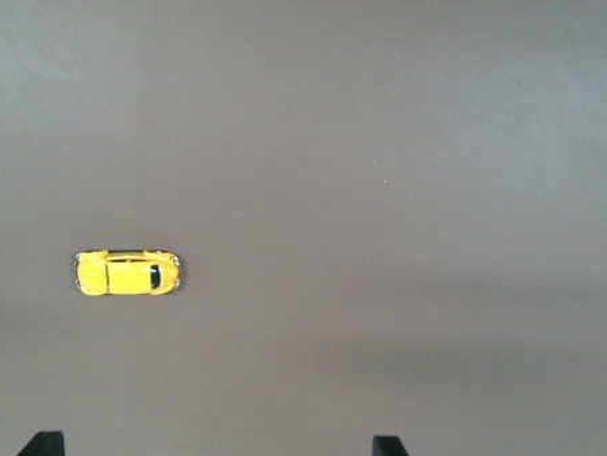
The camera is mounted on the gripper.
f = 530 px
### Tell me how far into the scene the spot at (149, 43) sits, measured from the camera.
51.4 centimetres

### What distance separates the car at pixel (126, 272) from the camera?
51.6 centimetres

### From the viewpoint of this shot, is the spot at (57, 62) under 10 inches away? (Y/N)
N

